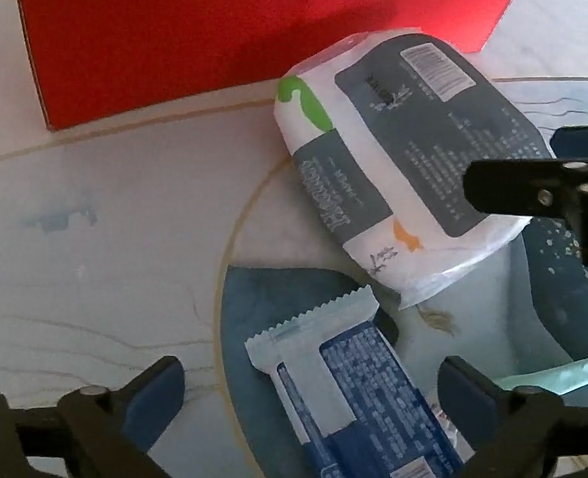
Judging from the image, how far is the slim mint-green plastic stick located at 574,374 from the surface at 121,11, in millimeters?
Looks like 244 mm.
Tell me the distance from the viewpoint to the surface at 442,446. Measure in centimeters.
Looks like 13.6 cm.
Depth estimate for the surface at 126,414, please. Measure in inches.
Somewhere near 3.7 in.
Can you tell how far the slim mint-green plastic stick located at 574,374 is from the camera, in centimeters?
The depth is 18.1 cm.
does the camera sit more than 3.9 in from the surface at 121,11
Yes
